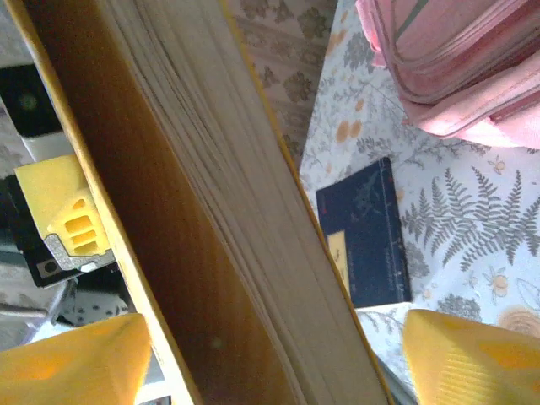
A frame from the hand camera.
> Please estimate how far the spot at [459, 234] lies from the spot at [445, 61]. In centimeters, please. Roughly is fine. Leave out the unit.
16
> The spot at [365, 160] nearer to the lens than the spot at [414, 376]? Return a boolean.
False
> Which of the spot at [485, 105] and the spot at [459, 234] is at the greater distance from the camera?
spot at [459, 234]
